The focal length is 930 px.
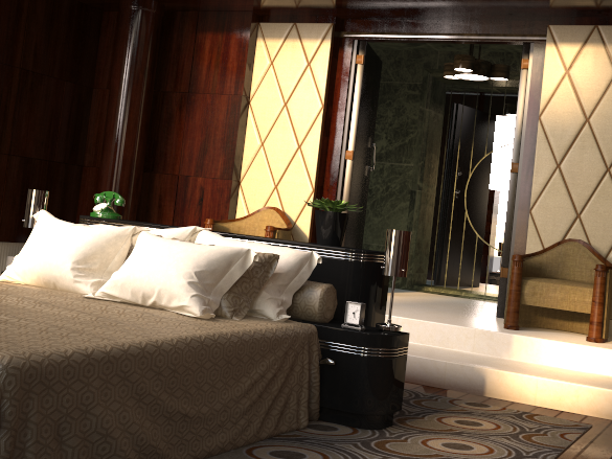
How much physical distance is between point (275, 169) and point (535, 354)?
7.85ft

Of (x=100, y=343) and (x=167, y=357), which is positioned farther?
(x=167, y=357)

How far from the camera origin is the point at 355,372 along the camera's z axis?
3.51 metres

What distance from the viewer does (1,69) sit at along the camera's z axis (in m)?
6.32

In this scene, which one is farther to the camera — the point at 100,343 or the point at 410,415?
the point at 410,415

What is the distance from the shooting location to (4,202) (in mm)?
6498

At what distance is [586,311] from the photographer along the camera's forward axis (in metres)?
5.11

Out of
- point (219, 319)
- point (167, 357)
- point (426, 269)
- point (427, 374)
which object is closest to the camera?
point (167, 357)

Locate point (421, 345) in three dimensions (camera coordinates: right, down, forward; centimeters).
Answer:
(64, 64, 519)

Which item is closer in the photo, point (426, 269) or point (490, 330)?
point (490, 330)

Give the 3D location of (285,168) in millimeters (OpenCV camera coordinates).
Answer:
(-146, -426, 6492)

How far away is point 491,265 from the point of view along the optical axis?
7755 millimetres

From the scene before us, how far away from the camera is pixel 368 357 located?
3499 millimetres

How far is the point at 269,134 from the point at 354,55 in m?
0.82

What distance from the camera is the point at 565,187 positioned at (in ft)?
18.4

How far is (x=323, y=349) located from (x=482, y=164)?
4596mm

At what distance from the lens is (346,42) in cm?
647

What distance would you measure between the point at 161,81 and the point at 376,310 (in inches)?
142

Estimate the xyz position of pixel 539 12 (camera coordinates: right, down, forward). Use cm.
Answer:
(145, -135, 564)

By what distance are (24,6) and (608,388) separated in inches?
181

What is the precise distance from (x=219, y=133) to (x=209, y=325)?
3.70m

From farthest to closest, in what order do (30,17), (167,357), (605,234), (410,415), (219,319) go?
(30,17), (605,234), (410,415), (219,319), (167,357)

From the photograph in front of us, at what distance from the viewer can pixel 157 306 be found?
11.0 feet
